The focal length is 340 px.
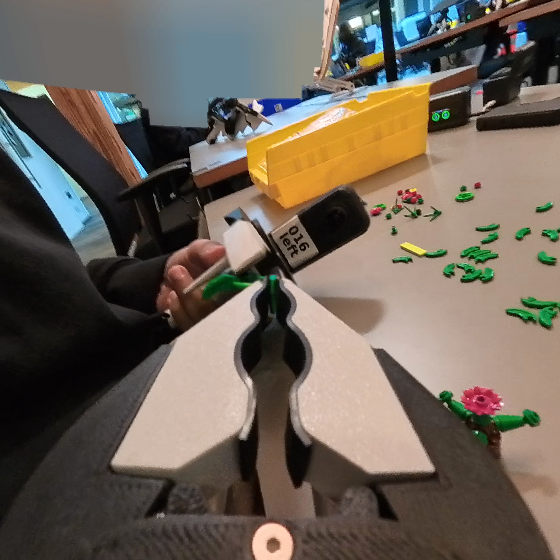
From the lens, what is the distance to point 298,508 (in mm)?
162

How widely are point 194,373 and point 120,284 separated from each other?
0.959 ft

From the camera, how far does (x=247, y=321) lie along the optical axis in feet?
0.34

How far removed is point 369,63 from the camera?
4.01m

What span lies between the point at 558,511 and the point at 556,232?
9.48 inches

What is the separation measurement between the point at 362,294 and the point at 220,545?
0.908 feet

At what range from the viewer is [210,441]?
0.216ft

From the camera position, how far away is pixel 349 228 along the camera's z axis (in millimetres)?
295

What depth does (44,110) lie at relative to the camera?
1194mm

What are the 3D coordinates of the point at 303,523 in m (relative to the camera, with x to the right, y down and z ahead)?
(0.004, 0.039, 0.050)

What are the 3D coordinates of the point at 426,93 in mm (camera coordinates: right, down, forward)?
(229, -286, 568)

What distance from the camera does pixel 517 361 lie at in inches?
7.83

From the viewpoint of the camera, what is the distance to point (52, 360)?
0.21 m

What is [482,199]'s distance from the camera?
0.40 m

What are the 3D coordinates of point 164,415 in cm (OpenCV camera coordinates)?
(-2.5, 3.0, 7.2)
